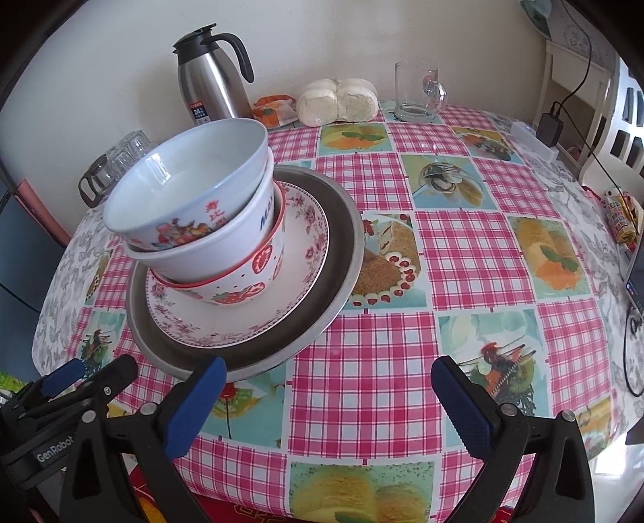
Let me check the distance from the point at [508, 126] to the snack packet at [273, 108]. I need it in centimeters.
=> 51.5 cm
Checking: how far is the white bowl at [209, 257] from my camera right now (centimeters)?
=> 12.0 cm
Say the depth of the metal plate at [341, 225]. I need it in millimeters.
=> 196 mm
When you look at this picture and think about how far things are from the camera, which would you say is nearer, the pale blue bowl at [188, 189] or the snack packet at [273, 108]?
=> The pale blue bowl
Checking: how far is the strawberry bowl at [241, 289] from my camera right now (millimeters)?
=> 159 mm
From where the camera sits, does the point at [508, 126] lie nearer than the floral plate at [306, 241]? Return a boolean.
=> False
